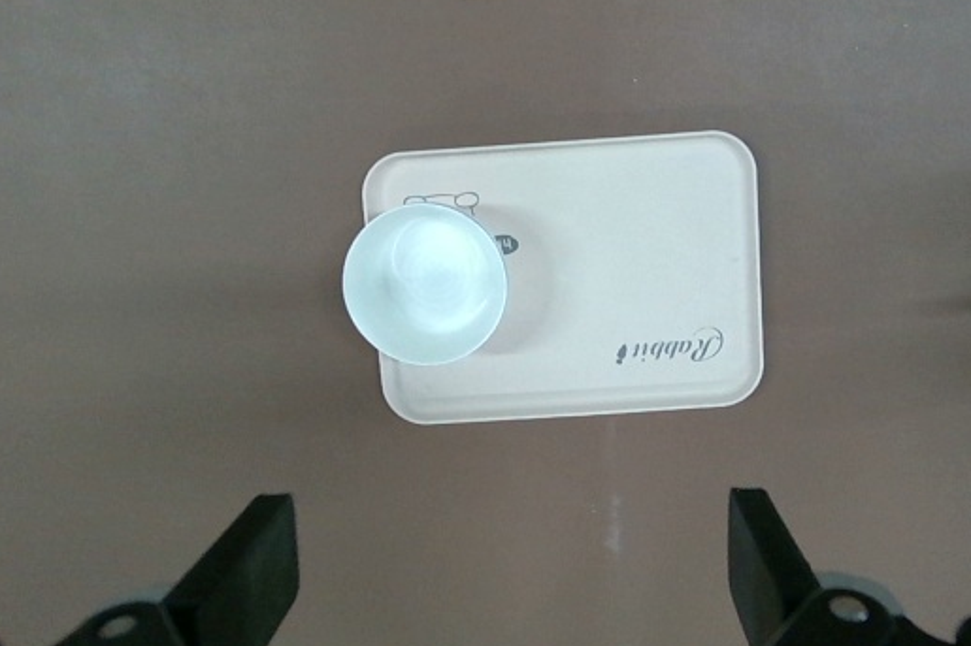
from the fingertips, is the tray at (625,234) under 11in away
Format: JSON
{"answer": false}
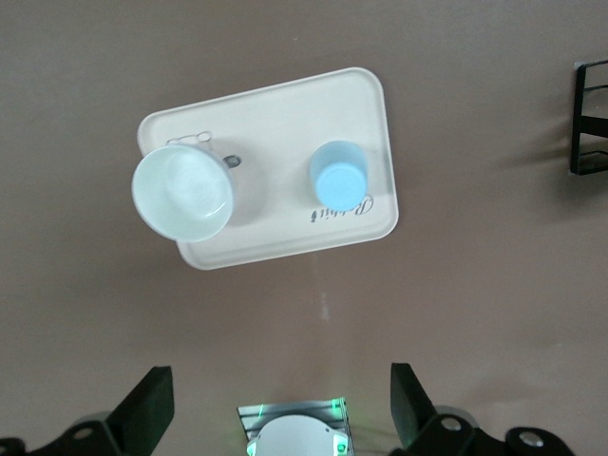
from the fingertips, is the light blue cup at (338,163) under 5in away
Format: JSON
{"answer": false}
